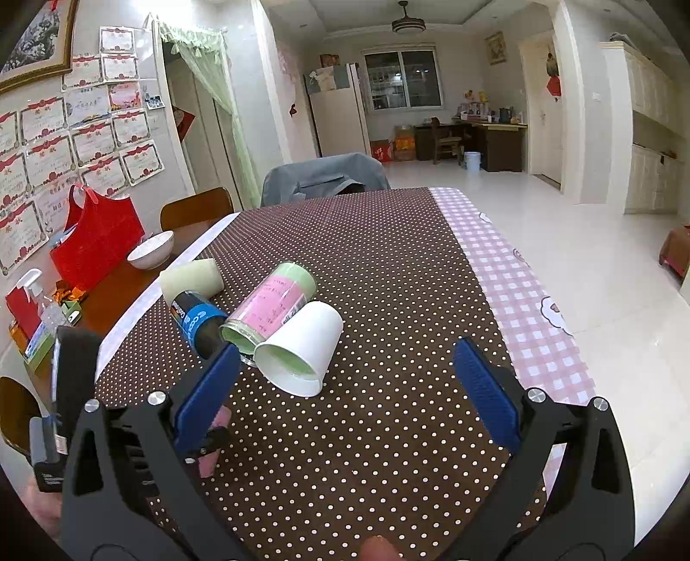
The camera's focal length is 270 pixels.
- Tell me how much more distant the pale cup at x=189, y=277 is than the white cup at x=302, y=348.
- Approx. 15.8 cm
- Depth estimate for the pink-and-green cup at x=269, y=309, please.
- Approx. 28.2 cm
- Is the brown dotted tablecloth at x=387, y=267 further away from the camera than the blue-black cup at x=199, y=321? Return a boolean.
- True
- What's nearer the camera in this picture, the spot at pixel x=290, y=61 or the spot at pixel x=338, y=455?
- The spot at pixel x=338, y=455
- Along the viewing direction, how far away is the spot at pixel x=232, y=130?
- Approx. 201.5 cm
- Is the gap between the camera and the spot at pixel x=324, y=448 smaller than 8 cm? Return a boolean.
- False
